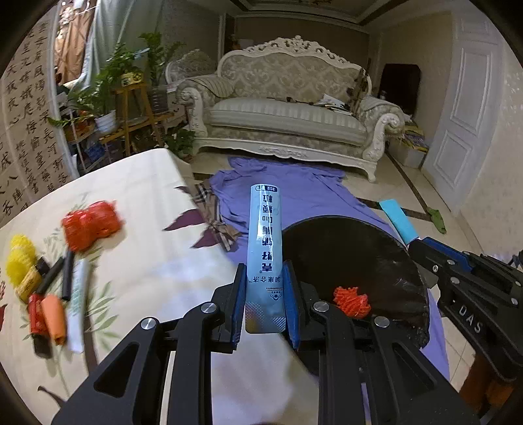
Would getting the pale blue tube at (264,300) to the round black trash bin at (331,251) involve moving it closer to the camera or farther from the camera?
=> farther
Can you tell me if the pale blue tube at (264,300) is too wide for a gripper that opens to 40 mm?
=> nope
